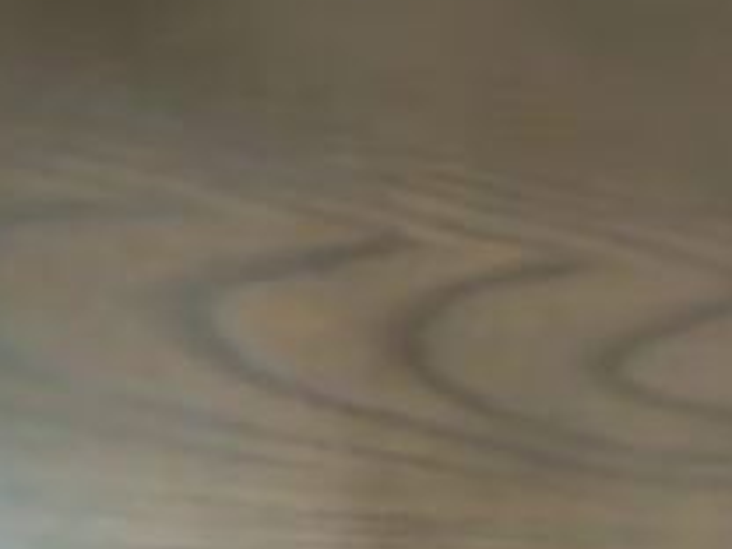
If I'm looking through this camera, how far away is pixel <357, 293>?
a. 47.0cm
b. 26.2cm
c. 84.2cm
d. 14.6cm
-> a
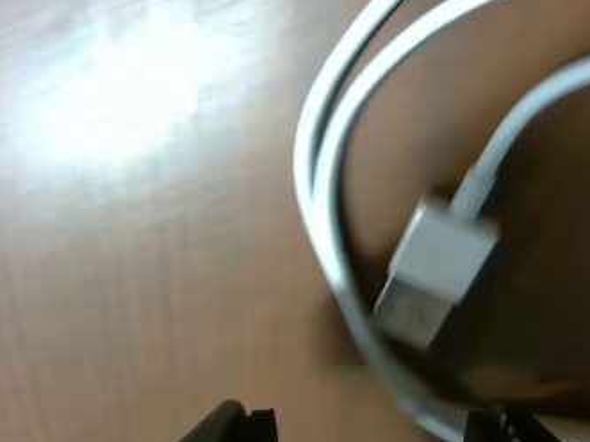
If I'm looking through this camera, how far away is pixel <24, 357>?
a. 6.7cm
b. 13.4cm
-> b
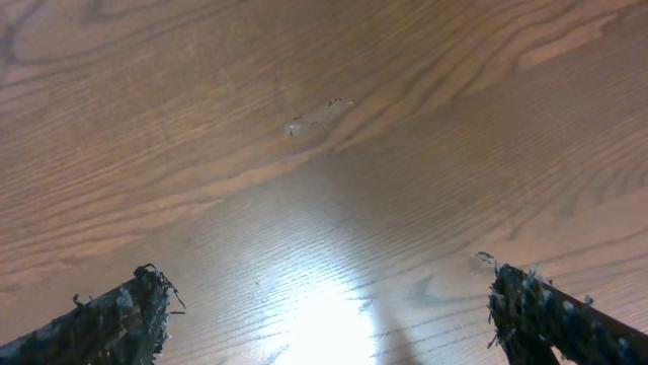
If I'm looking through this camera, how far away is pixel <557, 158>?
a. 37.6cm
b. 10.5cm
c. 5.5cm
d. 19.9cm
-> a
